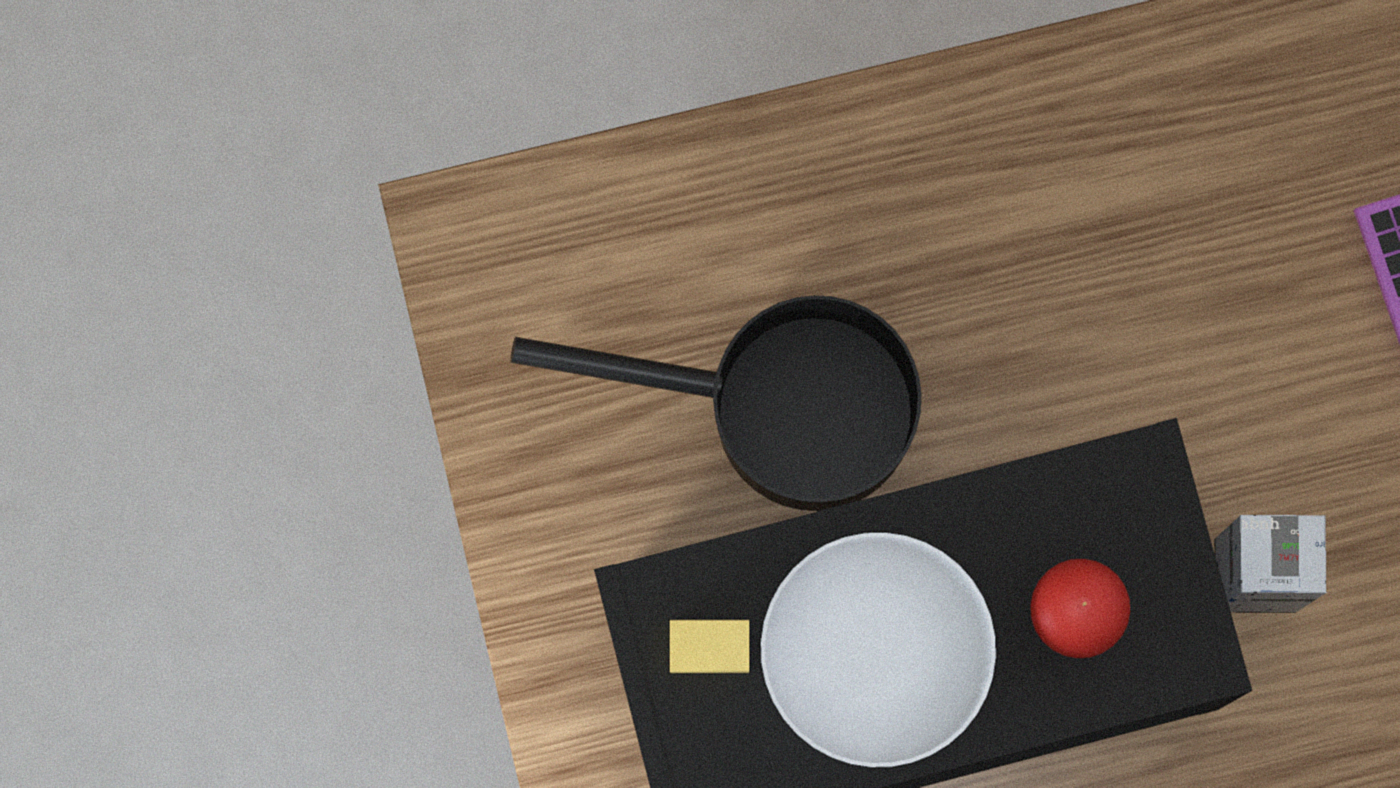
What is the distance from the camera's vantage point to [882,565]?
3.407 m

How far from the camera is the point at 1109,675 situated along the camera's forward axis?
3413 mm

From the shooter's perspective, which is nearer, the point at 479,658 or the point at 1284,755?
the point at 1284,755

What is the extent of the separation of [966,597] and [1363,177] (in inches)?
23.14

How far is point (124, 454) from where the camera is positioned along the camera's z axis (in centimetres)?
431.7

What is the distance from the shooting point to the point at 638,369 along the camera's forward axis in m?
3.587

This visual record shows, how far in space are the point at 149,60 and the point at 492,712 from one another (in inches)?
28.78

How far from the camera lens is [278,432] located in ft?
14.171

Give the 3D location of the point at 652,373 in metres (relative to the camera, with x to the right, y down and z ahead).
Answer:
(-0.039, -0.017, 3.589)

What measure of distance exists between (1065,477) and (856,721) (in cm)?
25.1

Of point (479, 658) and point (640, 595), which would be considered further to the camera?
point (479, 658)

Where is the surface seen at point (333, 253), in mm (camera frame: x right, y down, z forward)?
(-361, -138, 4342)

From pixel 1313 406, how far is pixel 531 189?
0.680 metres

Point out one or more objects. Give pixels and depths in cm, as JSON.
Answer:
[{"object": "box", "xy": [1272, 562], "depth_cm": 347.7}, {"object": "bowl", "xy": [878, 649], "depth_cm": 341.3}]

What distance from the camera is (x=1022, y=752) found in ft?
11.923

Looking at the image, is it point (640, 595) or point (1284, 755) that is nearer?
point (640, 595)

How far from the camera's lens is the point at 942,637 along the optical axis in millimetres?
3410

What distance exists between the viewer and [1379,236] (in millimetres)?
3689
